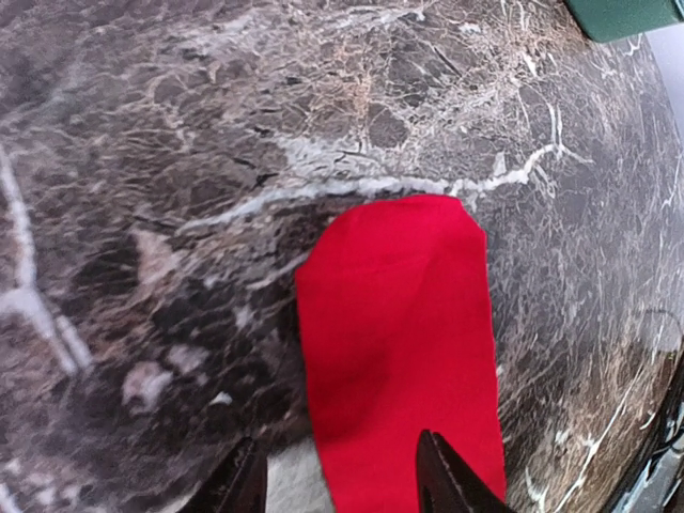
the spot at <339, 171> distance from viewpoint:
0.11 meters
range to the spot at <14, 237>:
0.07 meters
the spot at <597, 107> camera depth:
0.20 meters
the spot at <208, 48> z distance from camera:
0.10 meters
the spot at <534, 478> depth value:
0.17 meters
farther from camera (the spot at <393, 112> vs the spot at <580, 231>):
the spot at <580, 231>
